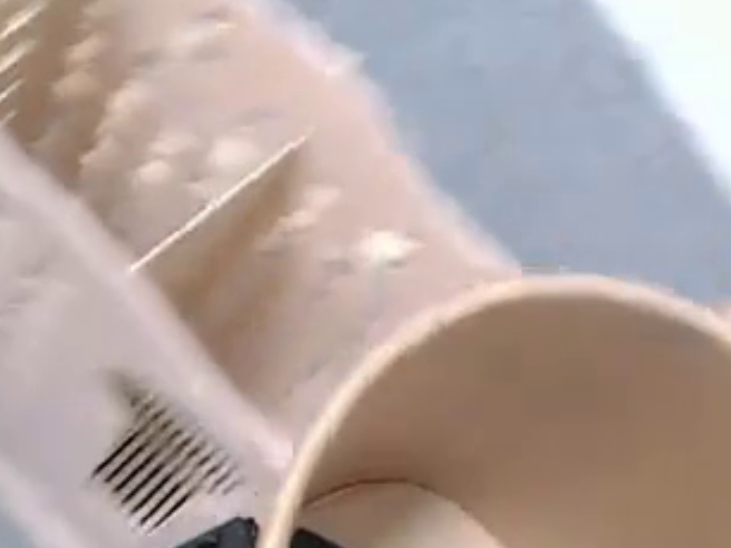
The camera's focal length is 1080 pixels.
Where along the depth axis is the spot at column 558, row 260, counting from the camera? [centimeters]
50.6 centimeters
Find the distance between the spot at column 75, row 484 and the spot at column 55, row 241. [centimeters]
11.4 centimeters
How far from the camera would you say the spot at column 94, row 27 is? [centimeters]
28.2 centimeters
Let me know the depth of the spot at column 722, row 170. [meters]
0.584 meters
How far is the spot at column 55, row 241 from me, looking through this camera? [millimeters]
213 millimeters
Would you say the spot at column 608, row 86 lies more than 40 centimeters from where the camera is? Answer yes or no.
Yes
